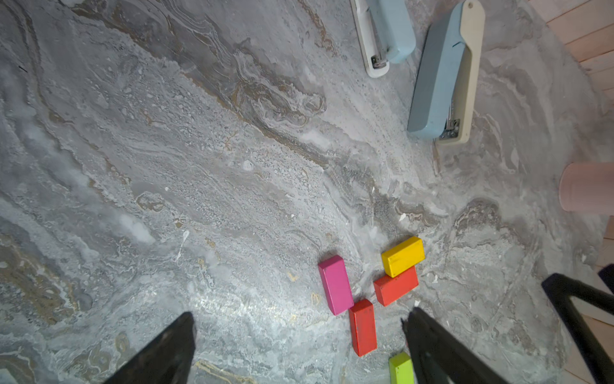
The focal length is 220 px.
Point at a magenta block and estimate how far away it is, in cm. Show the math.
Position in the image: (333, 274)
Opposite edges: (329, 258), (343, 311)
Apparent size = √((343 - 329)² + (311 - 258)²) = 55 px
True size ≈ 6.3 cm
Depth = focal length × true size / apparent size = 220 × 6.3 / 55 = 25.2 cm
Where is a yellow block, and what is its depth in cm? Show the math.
Position in the image: (406, 255)
Opposite edges: (397, 245), (409, 267)
Apparent size = √((409 - 397)² + (267 - 245)²) = 25 px
True size ≈ 3.2 cm
Depth = focal length × true size / apparent size = 220 × 3.2 / 25 = 28.2 cm
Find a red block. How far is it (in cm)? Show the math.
Position in the image: (361, 312)
Opposite edges: (350, 329), (375, 326)
Apparent size = √((375 - 350)² + (329 - 326)²) = 25 px
True size ≈ 3.3 cm
Depth = focal length × true size / apparent size = 220 × 3.3 / 25 = 29.0 cm
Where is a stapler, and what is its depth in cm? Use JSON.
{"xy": [446, 82], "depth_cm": 24.8}
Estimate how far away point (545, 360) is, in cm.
45.1
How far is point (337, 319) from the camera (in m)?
0.272
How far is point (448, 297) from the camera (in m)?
0.334
